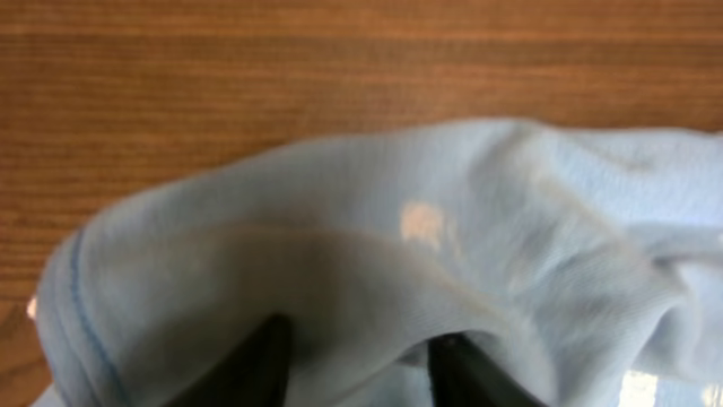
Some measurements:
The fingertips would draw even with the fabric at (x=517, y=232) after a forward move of 0.032 meters.
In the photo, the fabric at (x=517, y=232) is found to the right of the gripper.
